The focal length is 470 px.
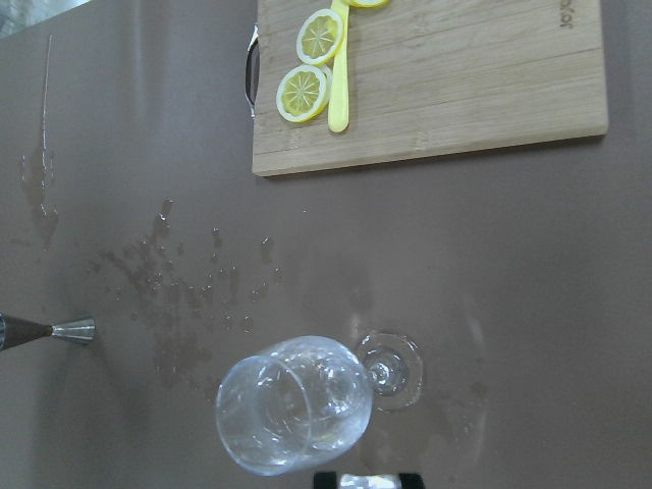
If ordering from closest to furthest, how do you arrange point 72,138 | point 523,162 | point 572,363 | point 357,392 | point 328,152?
point 357,392 < point 572,363 < point 523,162 < point 328,152 < point 72,138

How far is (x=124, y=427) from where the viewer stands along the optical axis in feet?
1.87

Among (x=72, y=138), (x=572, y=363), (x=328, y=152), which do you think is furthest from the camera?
(x=72, y=138)

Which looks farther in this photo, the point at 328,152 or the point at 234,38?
the point at 234,38

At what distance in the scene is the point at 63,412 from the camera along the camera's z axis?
62.5 centimetres

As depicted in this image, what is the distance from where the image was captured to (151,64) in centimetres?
62.4

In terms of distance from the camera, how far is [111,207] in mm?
629

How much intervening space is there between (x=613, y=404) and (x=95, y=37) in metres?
0.77

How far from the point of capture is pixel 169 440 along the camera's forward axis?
0.53 metres

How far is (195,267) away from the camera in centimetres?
54.7

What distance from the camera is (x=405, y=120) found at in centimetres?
42.9

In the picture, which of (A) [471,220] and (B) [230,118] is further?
(B) [230,118]

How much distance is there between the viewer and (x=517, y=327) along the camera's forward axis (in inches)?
14.96

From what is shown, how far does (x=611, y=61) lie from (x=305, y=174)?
285 millimetres

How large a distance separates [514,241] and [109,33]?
0.62 meters

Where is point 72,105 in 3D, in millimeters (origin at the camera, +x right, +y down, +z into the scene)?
(-376, -204, 696)

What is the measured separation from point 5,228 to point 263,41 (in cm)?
53.0

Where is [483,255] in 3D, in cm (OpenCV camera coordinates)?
(13.2, 1.0, 39.8)

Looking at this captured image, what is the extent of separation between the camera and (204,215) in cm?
55.1

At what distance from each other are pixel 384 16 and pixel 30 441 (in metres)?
0.71

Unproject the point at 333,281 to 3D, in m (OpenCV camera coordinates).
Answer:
(0.006, 0.038, 0.461)

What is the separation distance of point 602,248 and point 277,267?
0.30m

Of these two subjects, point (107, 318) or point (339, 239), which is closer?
point (339, 239)
